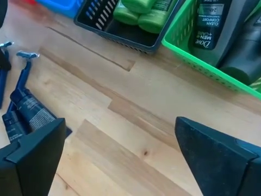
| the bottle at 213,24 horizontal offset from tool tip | 88 mm right |
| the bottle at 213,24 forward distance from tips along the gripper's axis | 83 mm |
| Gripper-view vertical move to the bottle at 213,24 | up |
